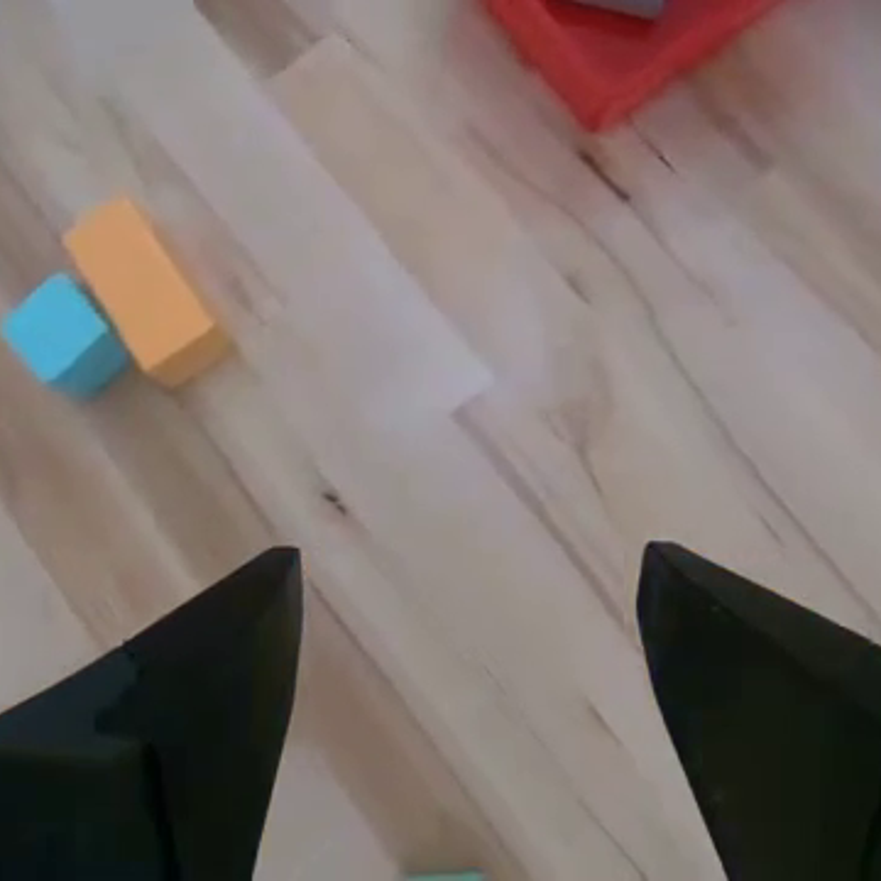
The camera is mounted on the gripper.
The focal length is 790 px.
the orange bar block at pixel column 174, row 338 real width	0.029 m.
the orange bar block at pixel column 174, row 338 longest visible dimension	0.067 m.
